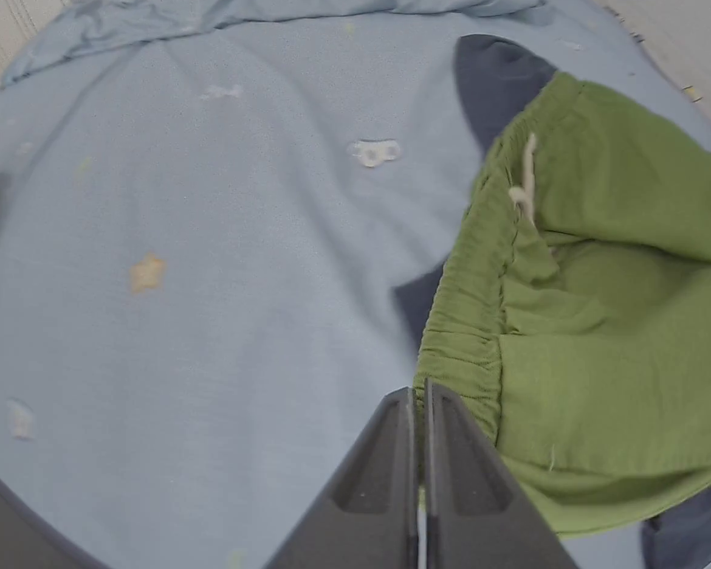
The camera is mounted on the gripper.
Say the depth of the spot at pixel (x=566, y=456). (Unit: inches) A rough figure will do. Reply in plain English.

From the viewpoint of this photo, the spot at pixel (x=566, y=456) is 5 in away.

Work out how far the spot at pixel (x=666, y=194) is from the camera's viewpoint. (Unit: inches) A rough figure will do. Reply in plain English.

The spot at pixel (x=666, y=194) has a depth from the camera of 6 in.

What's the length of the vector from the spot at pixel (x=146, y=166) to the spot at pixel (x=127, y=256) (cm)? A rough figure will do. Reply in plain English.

A straight line from the spot at pixel (x=146, y=166) to the spot at pixel (x=127, y=256) would be 11 cm long.

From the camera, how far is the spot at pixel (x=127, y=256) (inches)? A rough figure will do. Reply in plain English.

Seen from the camera, the spot at pixel (x=127, y=256) lies at a depth of 10 in.

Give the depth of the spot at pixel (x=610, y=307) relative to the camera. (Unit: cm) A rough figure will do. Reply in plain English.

The z-distance from the camera to the spot at pixel (x=610, y=307) is 16 cm.

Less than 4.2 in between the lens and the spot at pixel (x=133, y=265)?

No.

